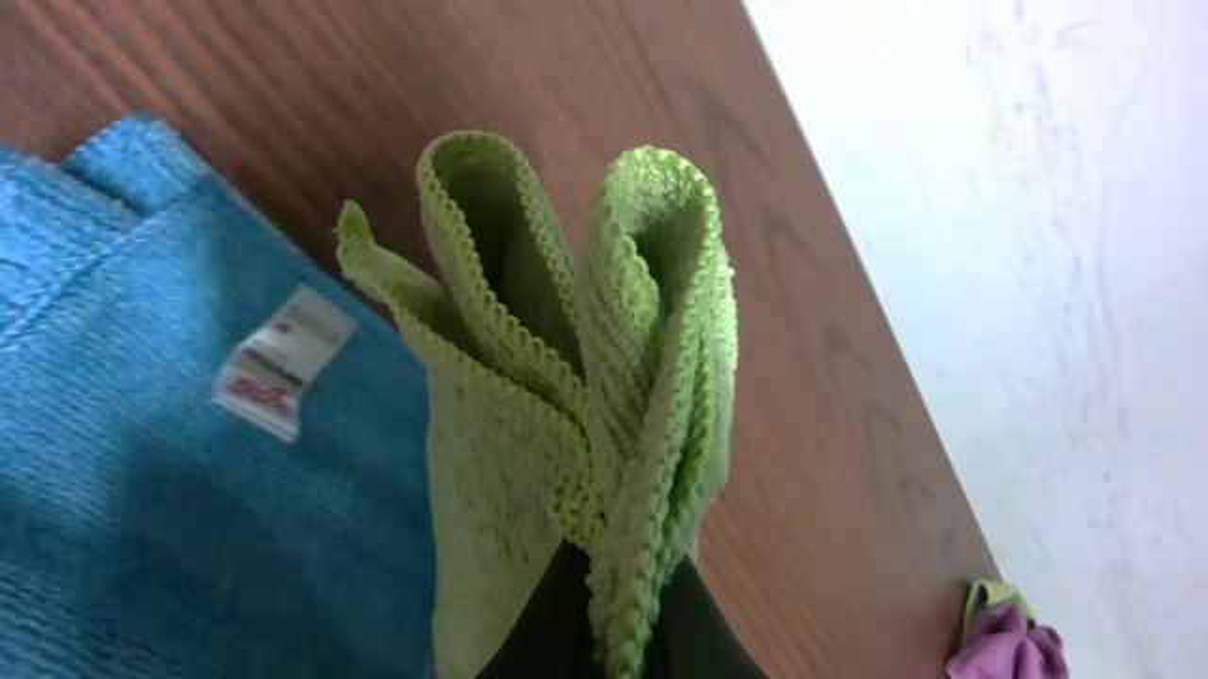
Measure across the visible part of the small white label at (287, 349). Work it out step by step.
Physical size ≈ 3.4 cm
Edge pixels: (250, 419), (317, 295)
Apparent size = √((317 - 250)² + (419 - 295)²) = 141 px
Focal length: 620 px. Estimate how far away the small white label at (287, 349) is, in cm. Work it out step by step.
Depth = focal length × physical size / apparent size = 620 × 3.4 / 141 = 15.0 cm
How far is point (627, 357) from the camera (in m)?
0.085
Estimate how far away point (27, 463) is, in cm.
12.1
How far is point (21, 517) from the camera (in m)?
0.118
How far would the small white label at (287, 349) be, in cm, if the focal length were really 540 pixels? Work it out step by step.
Depth = focal length × physical size / apparent size = 540 × 3.4 / 141 = 13.0 cm
